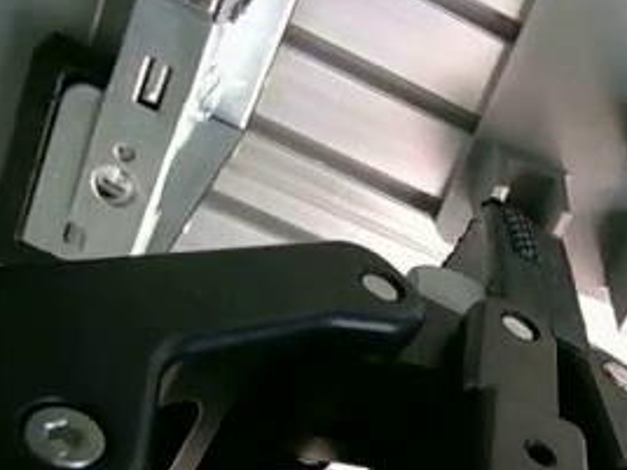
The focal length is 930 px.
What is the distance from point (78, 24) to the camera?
0.214m

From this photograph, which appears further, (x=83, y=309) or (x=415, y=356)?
(x=415, y=356)

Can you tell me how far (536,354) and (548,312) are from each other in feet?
0.071

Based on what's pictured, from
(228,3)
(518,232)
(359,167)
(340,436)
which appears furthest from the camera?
(359,167)

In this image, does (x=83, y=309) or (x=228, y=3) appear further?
(x=228, y=3)

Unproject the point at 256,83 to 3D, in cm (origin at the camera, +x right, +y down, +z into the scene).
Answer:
(-2.1, -5.8, 37.0)

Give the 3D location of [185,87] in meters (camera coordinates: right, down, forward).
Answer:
(-0.026, -0.030, 0.202)

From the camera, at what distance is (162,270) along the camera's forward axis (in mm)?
104

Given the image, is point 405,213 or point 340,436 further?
point 405,213

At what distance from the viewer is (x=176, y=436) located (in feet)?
0.327

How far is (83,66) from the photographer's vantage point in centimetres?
20.9

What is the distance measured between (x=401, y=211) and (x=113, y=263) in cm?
29.9

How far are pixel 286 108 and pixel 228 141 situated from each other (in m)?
0.030

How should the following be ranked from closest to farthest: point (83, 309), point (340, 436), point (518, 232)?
point (83, 309) < point (340, 436) < point (518, 232)

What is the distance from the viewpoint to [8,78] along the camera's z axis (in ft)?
0.730

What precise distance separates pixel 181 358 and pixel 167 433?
0.034ft

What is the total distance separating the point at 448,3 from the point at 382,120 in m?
0.053

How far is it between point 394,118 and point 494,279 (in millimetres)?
241

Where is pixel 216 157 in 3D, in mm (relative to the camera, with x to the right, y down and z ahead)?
(-34, -28, 352)

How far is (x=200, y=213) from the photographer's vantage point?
16.16 inches

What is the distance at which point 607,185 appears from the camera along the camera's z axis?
0.366 metres

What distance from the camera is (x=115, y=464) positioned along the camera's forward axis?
0.252 feet

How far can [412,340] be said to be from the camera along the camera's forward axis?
0.394 feet
